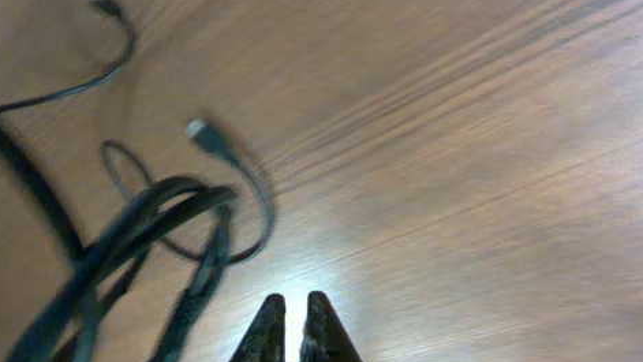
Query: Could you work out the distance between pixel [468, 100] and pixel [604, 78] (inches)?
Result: I'd say 3.0 inches.
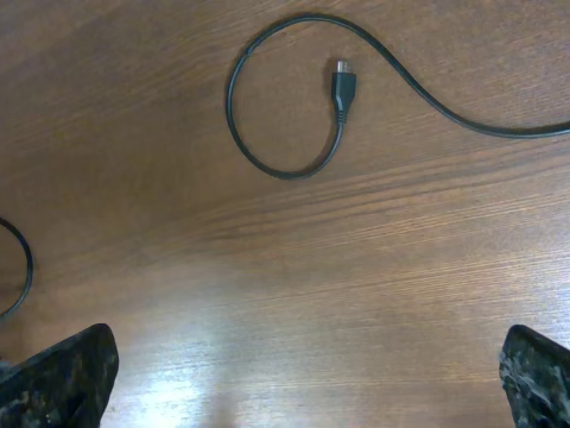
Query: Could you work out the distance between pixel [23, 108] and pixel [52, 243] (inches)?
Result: I'd say 6.7 inches.
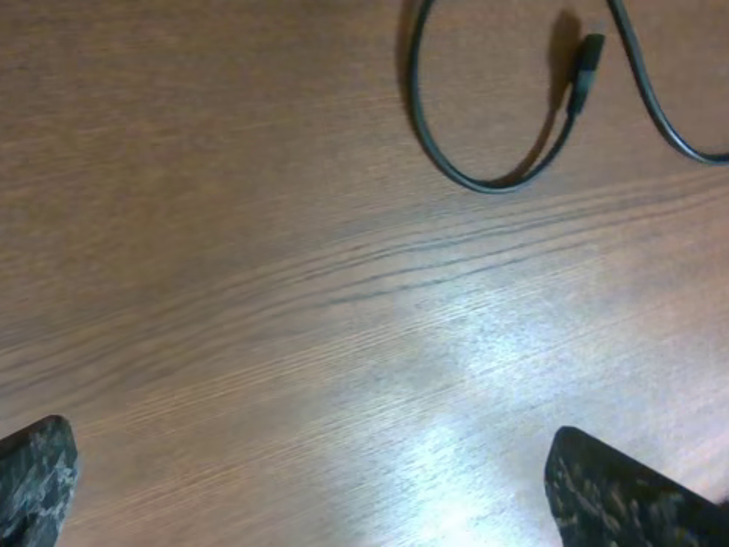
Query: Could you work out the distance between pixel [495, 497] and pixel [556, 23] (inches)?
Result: I'd say 12.3 inches.
